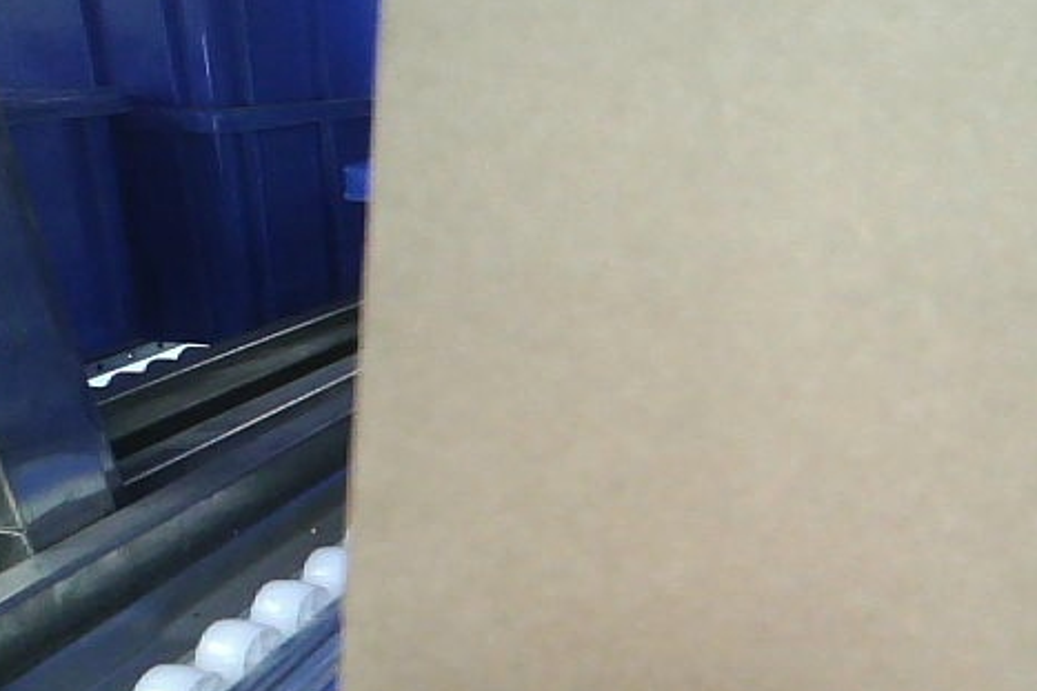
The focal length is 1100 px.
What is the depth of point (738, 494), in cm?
8.0
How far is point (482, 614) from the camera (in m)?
0.080
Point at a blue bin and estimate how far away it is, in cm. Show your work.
Pixel: (58, 129)
Endpoints: (61, 94), (132, 343)
Size in pixels = √((132 - 61)² + (343 - 94)²) = 259 px
Real size ≈ 17.2 cm
Depth = focal length · real size / size in pixels = 1100 · 17.2 / 259 = 73.1 cm
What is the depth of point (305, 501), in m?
0.583
